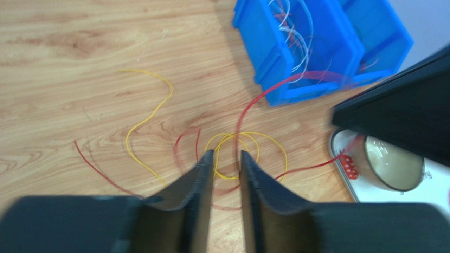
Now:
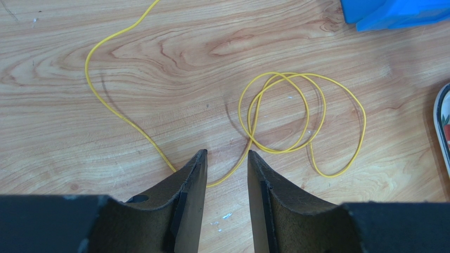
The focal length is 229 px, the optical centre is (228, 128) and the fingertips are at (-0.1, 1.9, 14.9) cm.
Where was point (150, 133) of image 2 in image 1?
[157, 172]
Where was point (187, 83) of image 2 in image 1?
[176, 143]
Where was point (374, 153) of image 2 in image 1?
[296, 176]
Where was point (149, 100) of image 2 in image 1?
[156, 154]
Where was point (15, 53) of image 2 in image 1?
[89, 136]
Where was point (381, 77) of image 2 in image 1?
[294, 129]
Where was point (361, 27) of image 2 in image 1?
[272, 103]
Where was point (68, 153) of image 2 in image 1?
[113, 185]
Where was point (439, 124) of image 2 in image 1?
[333, 154]
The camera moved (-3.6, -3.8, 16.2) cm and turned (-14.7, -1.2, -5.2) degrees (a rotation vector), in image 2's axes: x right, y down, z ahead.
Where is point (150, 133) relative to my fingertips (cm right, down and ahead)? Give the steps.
Same point in image 1: (157, 172)
Lens distortion: small
With the camera's turn undone = (157, 172) rotated by (14.7, 1.2, 5.2) degrees = (162, 106)
Parallax in y = 106 - 133 = -27 px
Pixels from centre = 106 - 128 = -22 px
Depth = (focal length * move down - pixels from centre * move ahead) / parallax = (229 * (-3.8) - (-22) * 16.2) / (-27) = (-870.2 - (-356.4)) / (-27) = -513.8 / (-27) = 19.0 cm
Right of the camera = (x - centre x) * depth / focal length = (150 - 228) * 19.0 / 229 = -6.5 cm
Down from the camera = (y - centre y) * depth / focal length = (133 - 128) * 19.0 / 229 = 0.4 cm
Offset = (right, down, depth) - fingertips = (-6.5, 0.4, 19.0) - (-0.1, 1.9, 14.9) = (-6.4, -1.5, 4.1) cm
Between the fingers? no
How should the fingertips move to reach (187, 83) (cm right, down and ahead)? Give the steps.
Same point in image 1: (176, 143)
Lens distortion: small
With the camera's turn undone = (176, 143) rotated by (14.7, 1.2, 5.2) degrees = (182, 79)
Parallax in x = 182 - 187 = -5 px, too small to triangulate
Depth ≈ 20.2 cm
Right of the camera = (x - centre x) * depth / focal length = (187 - 228) * 20.2 / 229 = -3.6 cm
Down from the camera = (y - centre y) * depth / focal length = (83 - 128) * 20.2 / 229 = -4.0 cm
Offset = (right, down, depth) - fingertips = (-3.6, -4.0, 20.2) - (-0.1, 1.9, 14.9) = (-3.5, -5.9, 5.3) cm
Between the fingers? no
